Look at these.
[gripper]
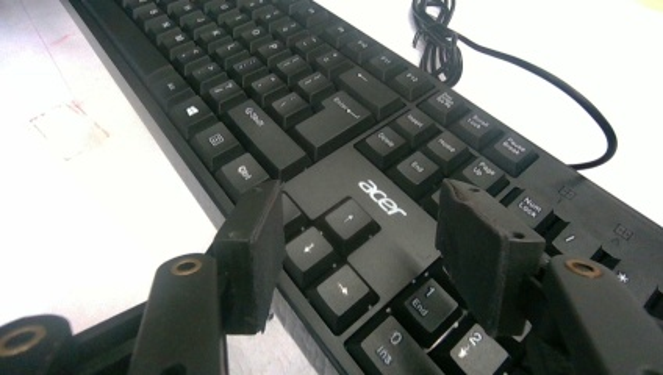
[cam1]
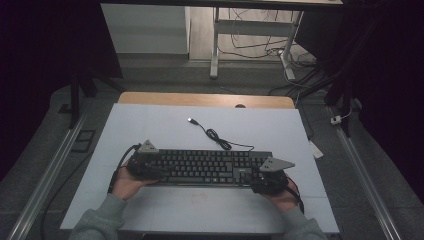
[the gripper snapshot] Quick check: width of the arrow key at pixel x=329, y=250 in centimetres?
1.6 cm.
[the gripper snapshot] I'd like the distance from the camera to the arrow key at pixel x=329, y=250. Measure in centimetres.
12.1 cm.
